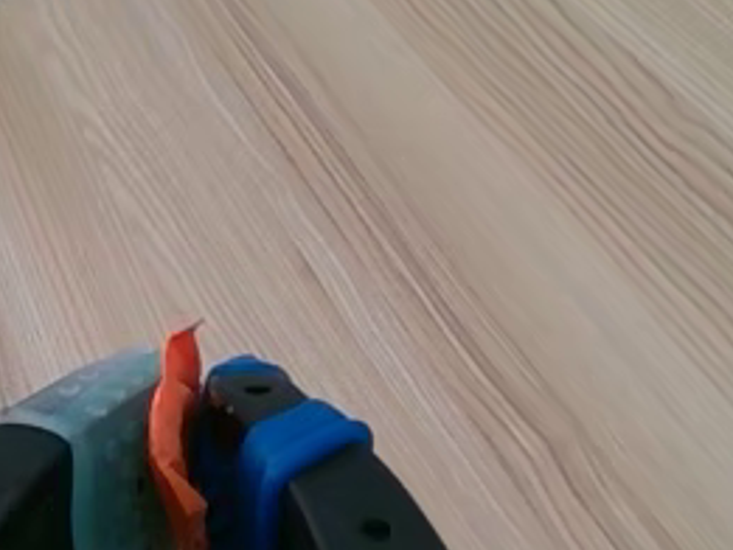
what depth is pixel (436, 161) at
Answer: ~53.6 centimeters
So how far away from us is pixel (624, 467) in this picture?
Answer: ~42.3 centimeters
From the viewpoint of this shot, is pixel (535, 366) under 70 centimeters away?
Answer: yep
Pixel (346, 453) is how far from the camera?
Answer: ~10.5 centimeters
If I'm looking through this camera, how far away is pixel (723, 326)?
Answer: ~45.1 centimeters
